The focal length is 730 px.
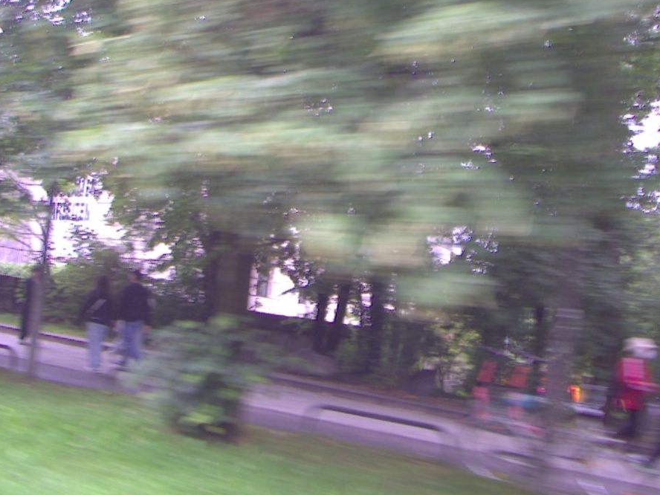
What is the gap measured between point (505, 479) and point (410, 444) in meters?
2.23

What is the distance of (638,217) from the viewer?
368 centimetres

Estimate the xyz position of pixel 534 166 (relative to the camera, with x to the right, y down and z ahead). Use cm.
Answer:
(106, -40, 381)

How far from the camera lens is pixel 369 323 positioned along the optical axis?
17.2 meters

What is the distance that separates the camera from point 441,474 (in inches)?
258

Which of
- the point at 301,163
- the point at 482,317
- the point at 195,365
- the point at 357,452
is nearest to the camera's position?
the point at 301,163

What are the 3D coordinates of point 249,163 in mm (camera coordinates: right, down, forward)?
(-357, -357, 3417)

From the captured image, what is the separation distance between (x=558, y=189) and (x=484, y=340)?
32.1 ft

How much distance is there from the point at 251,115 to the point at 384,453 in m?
4.55

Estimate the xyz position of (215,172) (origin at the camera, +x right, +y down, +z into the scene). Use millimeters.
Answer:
(-503, -315, 3364)

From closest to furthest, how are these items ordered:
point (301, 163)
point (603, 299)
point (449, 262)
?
1. point (449, 262)
2. point (301, 163)
3. point (603, 299)

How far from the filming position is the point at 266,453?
22.0ft

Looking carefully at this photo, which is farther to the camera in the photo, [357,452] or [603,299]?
[603,299]

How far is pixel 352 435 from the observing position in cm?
884

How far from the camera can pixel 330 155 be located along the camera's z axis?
3.36 m

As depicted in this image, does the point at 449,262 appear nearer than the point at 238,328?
Yes

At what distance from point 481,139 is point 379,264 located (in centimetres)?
66

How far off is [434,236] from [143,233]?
1722 centimetres

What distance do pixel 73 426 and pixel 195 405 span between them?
1254 millimetres

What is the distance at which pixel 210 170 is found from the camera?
3479 mm

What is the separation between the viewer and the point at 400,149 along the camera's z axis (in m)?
3.70

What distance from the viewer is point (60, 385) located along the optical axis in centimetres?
1040

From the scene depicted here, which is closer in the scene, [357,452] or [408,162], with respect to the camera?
[408,162]
